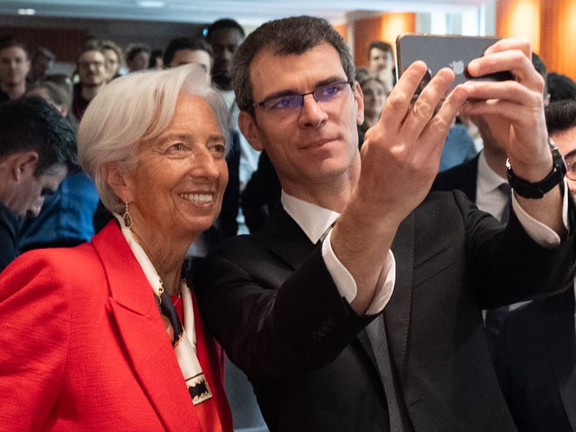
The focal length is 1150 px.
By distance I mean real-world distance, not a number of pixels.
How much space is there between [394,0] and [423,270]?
46.2 feet

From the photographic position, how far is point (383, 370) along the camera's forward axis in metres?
1.65

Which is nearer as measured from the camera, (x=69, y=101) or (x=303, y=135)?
(x=303, y=135)

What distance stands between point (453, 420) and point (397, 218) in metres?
0.39

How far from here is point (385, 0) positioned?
15.4 m

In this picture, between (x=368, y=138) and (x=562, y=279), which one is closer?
(x=368, y=138)

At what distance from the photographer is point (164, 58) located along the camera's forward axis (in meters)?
6.70

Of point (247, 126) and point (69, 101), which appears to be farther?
point (69, 101)

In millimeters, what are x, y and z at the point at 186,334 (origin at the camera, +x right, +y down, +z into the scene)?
(-150, 174, 1690)

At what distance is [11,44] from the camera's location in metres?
7.15

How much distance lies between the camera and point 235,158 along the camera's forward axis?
4.94 metres

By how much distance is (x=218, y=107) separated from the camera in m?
1.76

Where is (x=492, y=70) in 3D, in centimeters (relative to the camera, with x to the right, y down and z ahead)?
(26, -18, 144)

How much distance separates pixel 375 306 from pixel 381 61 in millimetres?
6931

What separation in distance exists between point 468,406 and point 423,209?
0.32m

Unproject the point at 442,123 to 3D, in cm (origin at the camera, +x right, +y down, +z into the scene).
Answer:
(18, -11, 133)

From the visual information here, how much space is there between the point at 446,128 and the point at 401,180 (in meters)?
0.08

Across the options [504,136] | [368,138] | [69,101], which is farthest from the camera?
[69,101]

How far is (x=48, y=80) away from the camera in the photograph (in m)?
6.68

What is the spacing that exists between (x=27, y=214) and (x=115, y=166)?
2173 millimetres

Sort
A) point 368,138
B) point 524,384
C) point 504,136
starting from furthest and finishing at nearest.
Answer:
point 524,384, point 504,136, point 368,138

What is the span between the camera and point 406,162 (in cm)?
132

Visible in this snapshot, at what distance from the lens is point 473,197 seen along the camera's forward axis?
384 cm
